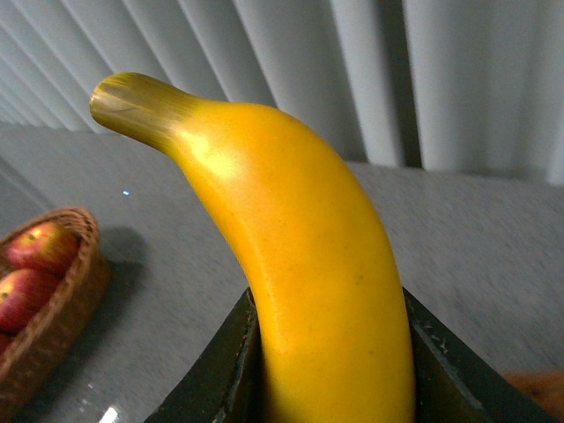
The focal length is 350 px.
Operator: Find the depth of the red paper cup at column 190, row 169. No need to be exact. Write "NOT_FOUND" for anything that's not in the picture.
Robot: NOT_FOUND
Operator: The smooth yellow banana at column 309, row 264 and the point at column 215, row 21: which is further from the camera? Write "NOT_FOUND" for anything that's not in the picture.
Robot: The point at column 215, row 21.
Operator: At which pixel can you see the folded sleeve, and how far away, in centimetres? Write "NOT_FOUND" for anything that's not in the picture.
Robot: NOT_FOUND
